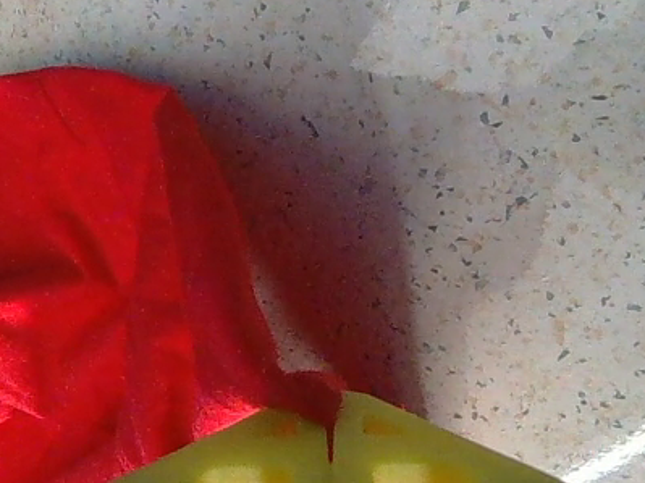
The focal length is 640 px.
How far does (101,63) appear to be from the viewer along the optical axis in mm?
224

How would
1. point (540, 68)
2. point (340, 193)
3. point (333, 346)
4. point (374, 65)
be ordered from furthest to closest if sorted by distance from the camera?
point (333, 346)
point (340, 193)
point (374, 65)
point (540, 68)

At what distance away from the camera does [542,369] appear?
183mm

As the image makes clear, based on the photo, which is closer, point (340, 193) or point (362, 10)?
point (362, 10)

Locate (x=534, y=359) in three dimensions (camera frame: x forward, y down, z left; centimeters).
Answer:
(18.3, 3.3, -6.1)

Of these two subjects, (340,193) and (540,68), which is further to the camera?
(340,193)

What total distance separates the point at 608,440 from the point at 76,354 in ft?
0.665

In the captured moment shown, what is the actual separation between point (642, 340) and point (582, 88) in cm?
6.8

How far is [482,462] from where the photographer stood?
0.072 metres

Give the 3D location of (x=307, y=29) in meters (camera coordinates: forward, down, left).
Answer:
(0.179, -0.061, 0.004)

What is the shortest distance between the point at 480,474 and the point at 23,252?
24.4 centimetres

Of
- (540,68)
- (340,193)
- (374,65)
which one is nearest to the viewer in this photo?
(540,68)

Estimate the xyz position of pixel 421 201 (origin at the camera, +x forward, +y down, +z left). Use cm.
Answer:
(18.2, -1.2, -2.8)

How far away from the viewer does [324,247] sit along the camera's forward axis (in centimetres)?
20.6

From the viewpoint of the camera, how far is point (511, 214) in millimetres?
170

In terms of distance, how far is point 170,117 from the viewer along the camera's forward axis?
19.1 centimetres

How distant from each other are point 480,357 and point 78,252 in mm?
159

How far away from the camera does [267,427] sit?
8.1 centimetres

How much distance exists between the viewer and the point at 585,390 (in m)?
0.179

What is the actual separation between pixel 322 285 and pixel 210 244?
64 mm

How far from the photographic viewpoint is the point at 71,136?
23.1cm

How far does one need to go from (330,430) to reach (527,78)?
111 mm
